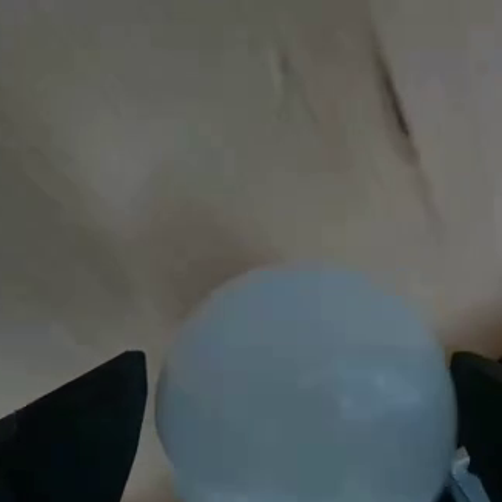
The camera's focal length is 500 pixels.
- the lightbulb at (x=293, y=408) depth estimate (cm): 8.6
- end effector lateral offset to the lightbulb at (x=293, y=408) (cm): left 0.3
